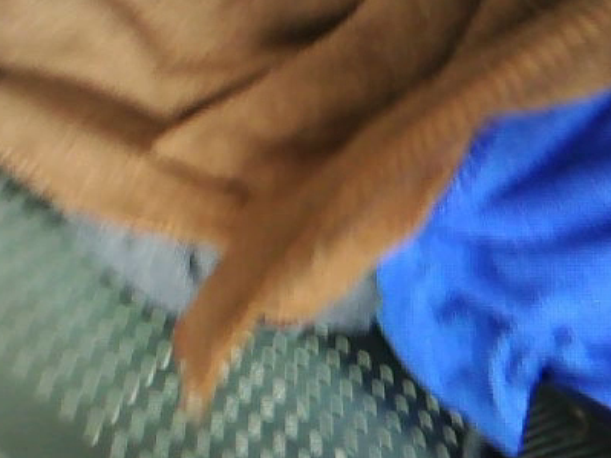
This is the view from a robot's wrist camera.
Operator: Give the pixel coordinates of the bright blue cloth.
Robot: (561, 276)
